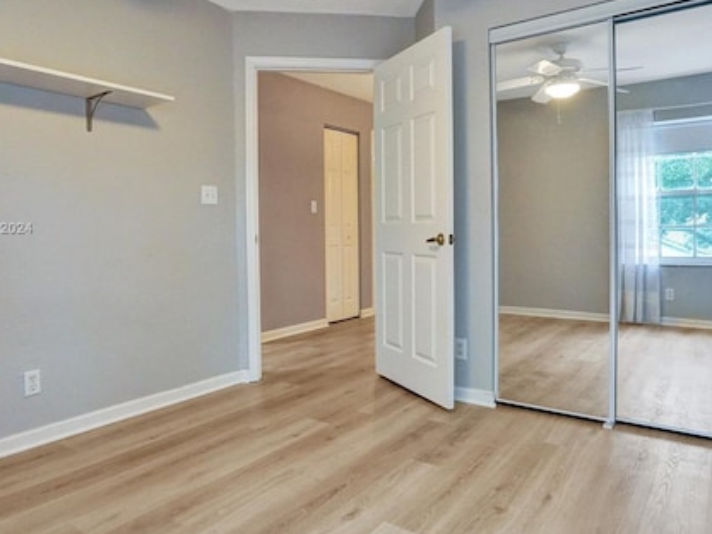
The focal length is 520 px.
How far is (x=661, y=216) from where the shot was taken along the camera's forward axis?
2.54 m

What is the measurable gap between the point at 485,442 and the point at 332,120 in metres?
3.77

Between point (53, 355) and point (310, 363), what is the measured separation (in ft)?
5.79

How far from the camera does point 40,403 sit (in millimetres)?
2482

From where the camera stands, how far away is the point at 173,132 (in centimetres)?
298

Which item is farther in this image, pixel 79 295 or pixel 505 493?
pixel 79 295

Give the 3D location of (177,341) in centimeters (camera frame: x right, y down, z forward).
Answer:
(-104, 43, 307)

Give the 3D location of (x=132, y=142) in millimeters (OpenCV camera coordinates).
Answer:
(-1218, -683, 2784)

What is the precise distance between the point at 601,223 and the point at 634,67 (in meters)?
0.79

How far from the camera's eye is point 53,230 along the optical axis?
2.49m

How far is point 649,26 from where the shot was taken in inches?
94.0

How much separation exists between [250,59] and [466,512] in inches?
111

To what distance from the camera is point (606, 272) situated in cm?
267

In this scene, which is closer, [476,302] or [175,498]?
[175,498]

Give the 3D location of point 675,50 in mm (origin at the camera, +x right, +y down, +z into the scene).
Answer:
(1526, -1038, 2378)

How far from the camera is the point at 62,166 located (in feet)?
8.21

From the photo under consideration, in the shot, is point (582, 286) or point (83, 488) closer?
point (83, 488)

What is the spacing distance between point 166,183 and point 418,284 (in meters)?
1.57

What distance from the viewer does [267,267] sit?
4.68 metres

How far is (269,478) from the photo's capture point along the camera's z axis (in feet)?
6.96

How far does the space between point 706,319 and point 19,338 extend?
3.21 meters
